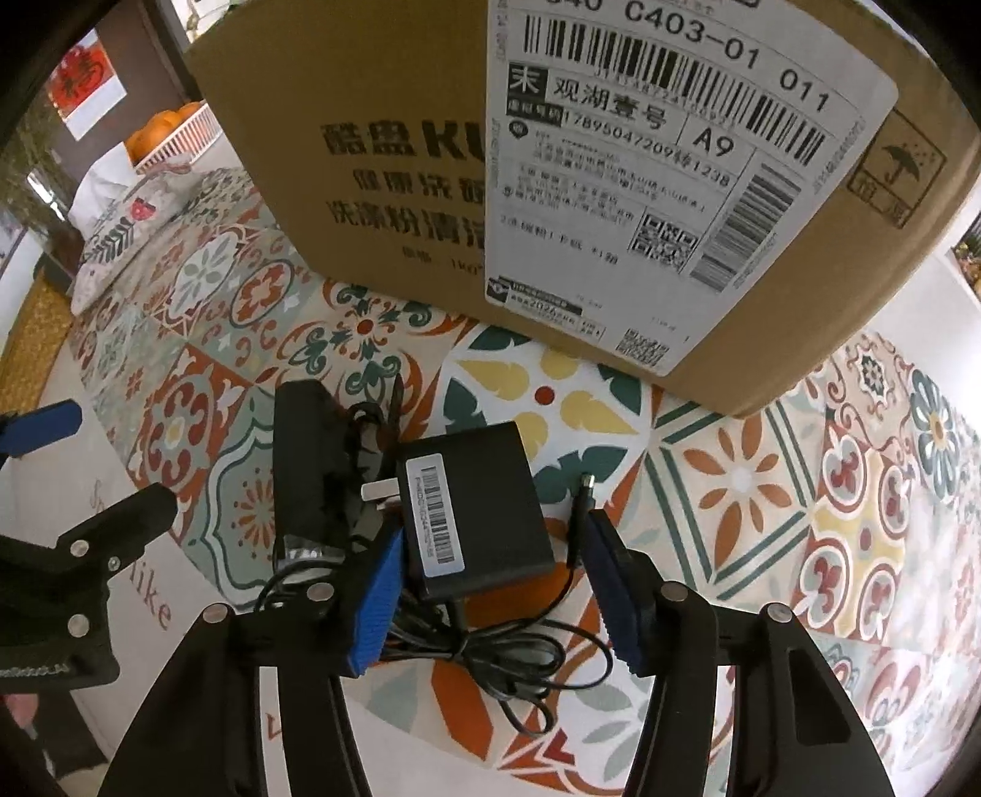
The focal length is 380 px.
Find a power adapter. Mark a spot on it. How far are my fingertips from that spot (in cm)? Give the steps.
Where the fingertips would meet: pixel (498, 526), depth ~ 12.9 cm
Power adapter: pixel (475, 524), depth ~ 10.7 cm
Forward = object depth - fingertip depth = 10.7 - 12.9 = -2.2 cm
Right of the fingertips ~ -0.7 cm
Down from the fingertips ~ -0.7 cm
Straight-line distance = sqrt(forward**2 + right**2 + down**2) = sqrt((-2.2)**2 + (-0.7)**2 + (-0.7)**2) = 2.4 cm
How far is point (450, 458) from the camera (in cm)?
11.7
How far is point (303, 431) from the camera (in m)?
0.13
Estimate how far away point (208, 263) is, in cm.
21.5
